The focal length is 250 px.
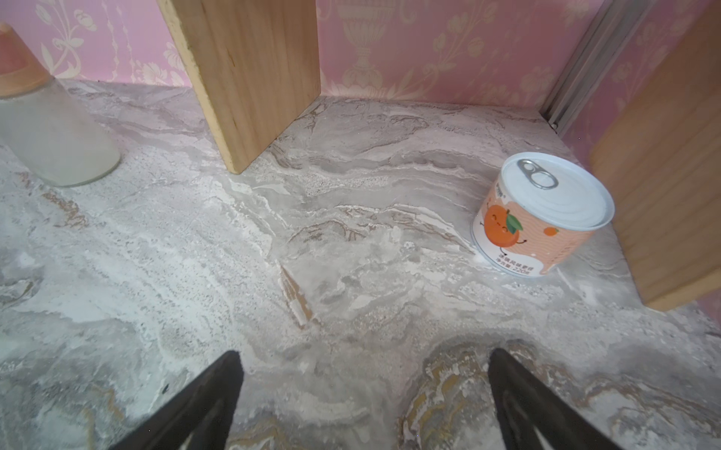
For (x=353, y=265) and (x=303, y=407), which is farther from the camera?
(x=353, y=265)

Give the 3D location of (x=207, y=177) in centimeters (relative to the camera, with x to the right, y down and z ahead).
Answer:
(-16.1, -4.1, 26.2)

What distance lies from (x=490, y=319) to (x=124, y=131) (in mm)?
431

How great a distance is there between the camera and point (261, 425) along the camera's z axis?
14.1 cm

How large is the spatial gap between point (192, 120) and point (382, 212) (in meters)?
0.278

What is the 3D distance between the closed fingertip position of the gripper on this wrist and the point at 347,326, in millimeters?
85

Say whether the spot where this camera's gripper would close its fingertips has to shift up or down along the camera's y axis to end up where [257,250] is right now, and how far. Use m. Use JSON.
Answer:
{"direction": "up", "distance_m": 0.026}

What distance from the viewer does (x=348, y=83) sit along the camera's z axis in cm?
40.5

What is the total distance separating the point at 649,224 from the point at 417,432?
24.6 cm

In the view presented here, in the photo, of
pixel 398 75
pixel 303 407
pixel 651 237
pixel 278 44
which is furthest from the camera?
pixel 398 75

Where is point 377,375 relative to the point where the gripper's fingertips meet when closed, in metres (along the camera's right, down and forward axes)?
(0.011, 0.041, 0.065)

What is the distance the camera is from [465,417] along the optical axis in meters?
0.148

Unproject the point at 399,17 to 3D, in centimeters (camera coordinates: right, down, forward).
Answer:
(5.1, -26.0, 34.8)

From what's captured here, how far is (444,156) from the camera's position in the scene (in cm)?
30.7

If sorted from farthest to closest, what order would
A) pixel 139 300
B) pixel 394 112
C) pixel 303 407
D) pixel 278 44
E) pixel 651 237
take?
1. pixel 394 112
2. pixel 278 44
3. pixel 651 237
4. pixel 139 300
5. pixel 303 407

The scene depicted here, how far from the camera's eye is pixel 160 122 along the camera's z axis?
0.320 metres

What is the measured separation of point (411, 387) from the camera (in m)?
0.156

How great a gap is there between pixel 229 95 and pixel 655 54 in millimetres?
473

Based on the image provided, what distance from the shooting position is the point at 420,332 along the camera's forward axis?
177 mm

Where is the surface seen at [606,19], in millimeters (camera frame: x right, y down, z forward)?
(321, -248, 333)

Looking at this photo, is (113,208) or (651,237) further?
(113,208)

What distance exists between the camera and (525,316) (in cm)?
18.8

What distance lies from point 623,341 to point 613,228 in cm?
11.5

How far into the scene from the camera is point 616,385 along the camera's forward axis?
162 millimetres

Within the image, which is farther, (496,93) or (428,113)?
(496,93)

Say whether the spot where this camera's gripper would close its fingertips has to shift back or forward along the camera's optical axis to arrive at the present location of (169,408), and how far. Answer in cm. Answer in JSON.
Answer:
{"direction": "back", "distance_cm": 2.5}

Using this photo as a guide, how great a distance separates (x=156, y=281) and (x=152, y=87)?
1.083ft
